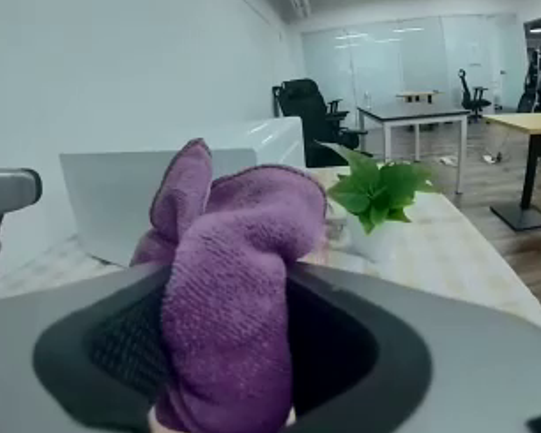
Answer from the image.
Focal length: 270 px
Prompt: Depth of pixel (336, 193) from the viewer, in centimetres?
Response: 43.2cm

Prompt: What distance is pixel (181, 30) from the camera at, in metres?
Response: 1.239m

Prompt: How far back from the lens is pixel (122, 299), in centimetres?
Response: 7.8cm

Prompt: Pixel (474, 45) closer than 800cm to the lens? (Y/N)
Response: Y

